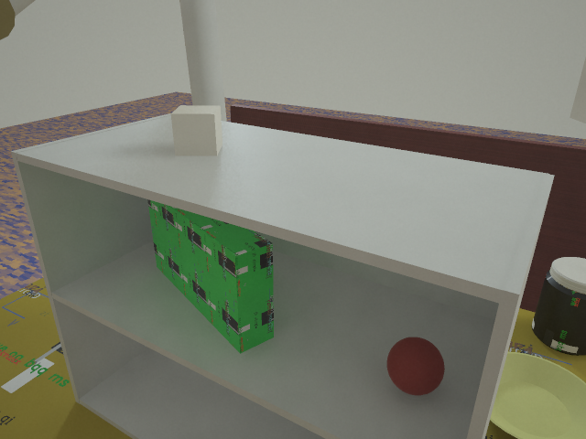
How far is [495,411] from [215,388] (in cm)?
32.9

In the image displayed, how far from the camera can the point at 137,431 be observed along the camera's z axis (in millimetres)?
495

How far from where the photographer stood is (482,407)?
244mm

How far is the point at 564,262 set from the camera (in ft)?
2.056

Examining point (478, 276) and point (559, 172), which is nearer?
point (478, 276)

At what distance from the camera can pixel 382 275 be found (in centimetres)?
48.7

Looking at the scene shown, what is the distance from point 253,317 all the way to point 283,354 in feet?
0.137

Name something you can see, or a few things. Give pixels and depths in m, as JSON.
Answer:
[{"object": "ball", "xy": [416, 366], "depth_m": 0.330}, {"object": "plate", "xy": [539, 400], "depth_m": 0.544}, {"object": "box", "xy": [218, 272], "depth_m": 0.383}, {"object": "cube", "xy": [197, 130], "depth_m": 0.396}]

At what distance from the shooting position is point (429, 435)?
318mm

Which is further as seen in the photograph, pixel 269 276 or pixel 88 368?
pixel 88 368

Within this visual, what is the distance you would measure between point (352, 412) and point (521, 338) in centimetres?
42.5

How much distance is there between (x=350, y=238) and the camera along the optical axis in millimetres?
263

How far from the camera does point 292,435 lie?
49.2cm

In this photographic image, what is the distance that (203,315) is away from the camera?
43.8cm

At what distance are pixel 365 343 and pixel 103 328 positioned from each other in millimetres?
322

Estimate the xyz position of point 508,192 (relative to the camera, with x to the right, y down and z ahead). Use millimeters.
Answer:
(157, -20, 331)

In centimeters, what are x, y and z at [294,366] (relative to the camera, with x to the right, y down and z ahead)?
(0.1, 12.2, 37.8)
